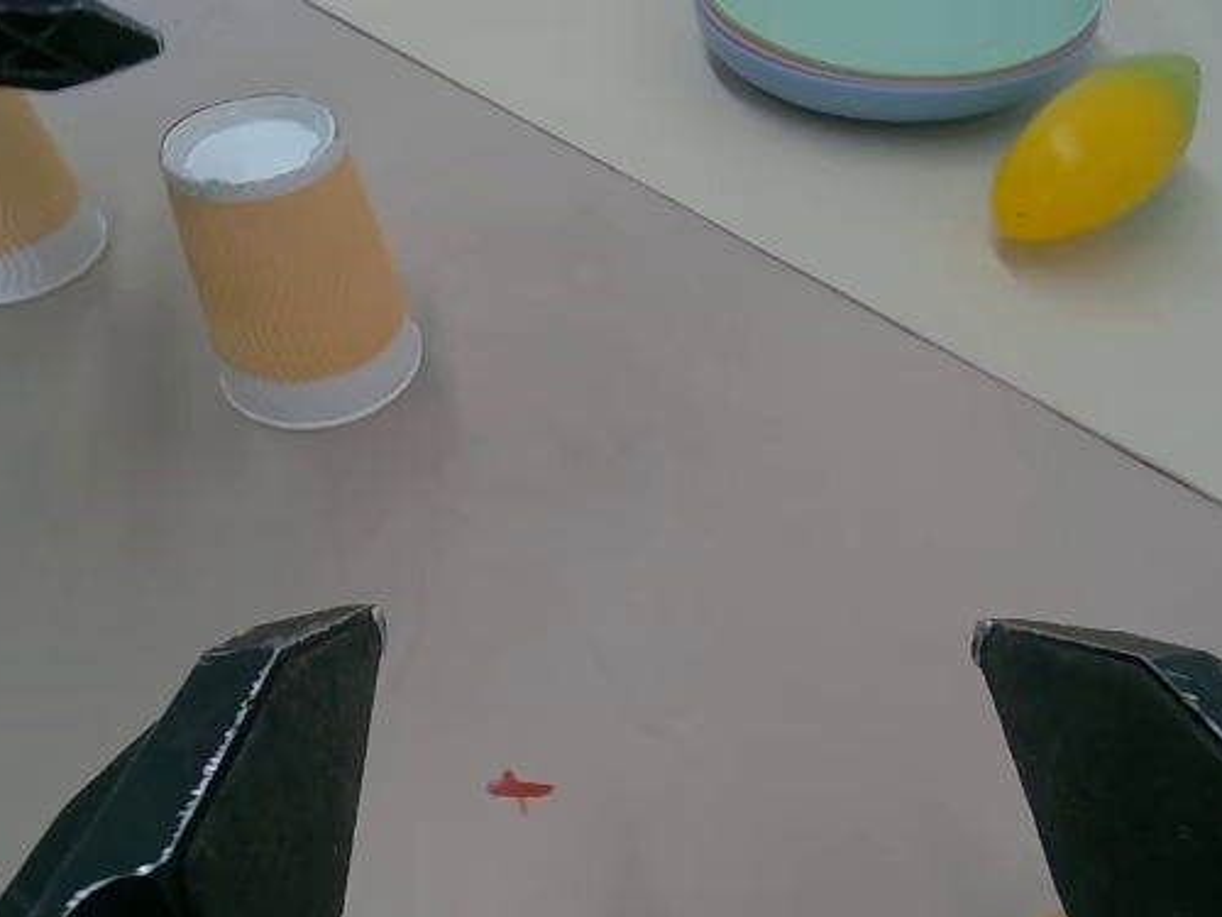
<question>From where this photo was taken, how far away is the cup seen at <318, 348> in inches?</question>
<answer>12.3 in</answer>
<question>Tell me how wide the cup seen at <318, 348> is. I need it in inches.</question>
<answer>2.3 in</answer>
